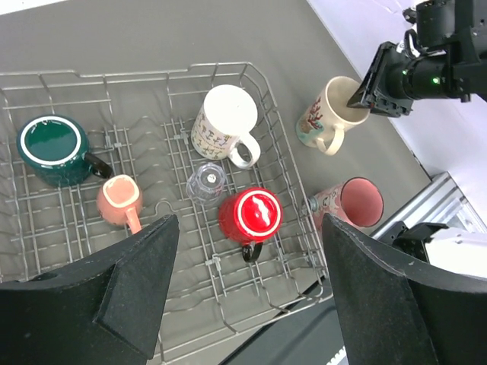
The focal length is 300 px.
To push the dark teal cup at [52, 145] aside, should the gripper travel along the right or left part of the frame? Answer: Left
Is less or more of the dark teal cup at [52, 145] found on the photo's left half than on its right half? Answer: More
